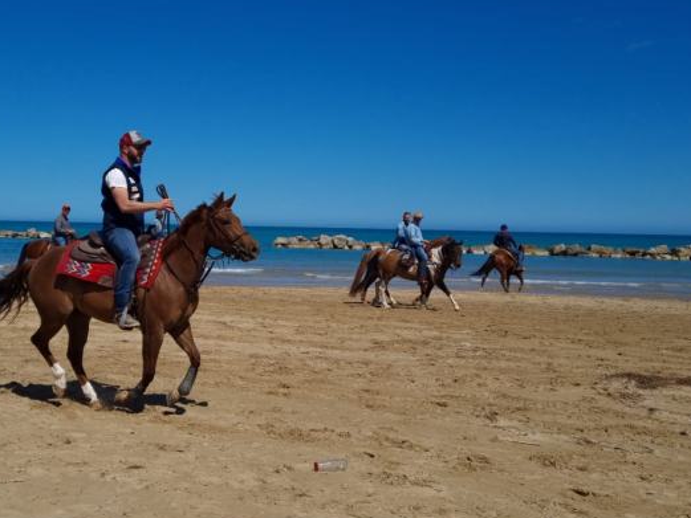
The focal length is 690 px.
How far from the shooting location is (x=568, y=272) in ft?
139

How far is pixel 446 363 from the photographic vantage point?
1060cm

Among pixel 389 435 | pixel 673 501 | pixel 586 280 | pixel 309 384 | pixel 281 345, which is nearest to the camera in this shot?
pixel 673 501

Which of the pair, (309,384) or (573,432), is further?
(309,384)

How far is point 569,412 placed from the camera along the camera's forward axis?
25.9 ft

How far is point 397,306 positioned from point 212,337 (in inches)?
342

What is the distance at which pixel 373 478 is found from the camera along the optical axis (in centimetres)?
525

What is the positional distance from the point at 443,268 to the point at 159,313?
1418 centimetres

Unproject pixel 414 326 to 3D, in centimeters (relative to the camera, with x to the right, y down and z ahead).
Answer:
(146, 147, 1516)

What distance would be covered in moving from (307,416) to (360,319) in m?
9.04

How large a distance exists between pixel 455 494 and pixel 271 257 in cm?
4806

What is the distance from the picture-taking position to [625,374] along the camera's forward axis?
10.2 m

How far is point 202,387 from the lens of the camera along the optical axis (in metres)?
8.11

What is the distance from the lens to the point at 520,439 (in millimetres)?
6738

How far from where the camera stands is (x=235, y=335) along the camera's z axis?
12.6 meters

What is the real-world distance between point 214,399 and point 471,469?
309 centimetres

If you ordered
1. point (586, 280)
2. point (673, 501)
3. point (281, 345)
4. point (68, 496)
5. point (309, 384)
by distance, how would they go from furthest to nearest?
point (586, 280) → point (281, 345) → point (309, 384) → point (673, 501) → point (68, 496)

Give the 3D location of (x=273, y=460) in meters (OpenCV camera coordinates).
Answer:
(-0.59, 1.65, 5.56)

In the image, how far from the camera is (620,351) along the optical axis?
1237 centimetres

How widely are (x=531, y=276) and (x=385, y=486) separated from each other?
113 feet

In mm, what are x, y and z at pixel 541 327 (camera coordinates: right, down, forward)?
(4171, 1491, 15396)

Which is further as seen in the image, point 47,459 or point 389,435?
point 389,435

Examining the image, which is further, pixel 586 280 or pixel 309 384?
pixel 586 280
